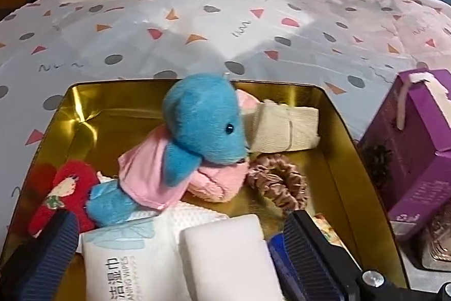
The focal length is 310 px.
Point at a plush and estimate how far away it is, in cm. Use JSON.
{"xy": [203, 130], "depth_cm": 21.7}
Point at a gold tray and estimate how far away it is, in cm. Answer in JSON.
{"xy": [98, 121], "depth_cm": 35.1}
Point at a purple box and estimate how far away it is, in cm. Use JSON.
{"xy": [419, 167], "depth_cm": 18.2}
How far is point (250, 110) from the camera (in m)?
0.273
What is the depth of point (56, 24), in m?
0.551
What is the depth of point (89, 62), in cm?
44.9
